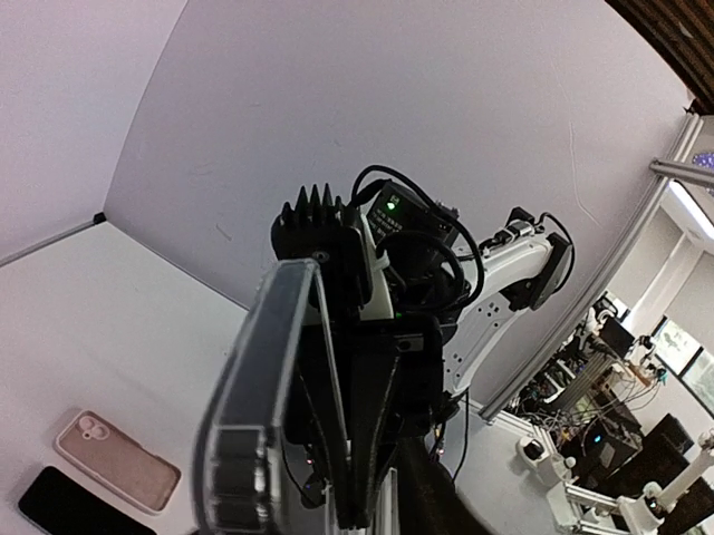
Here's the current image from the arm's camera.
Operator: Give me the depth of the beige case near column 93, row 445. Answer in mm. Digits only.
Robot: 344
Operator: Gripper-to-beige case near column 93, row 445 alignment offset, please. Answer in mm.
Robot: left 300; down 256
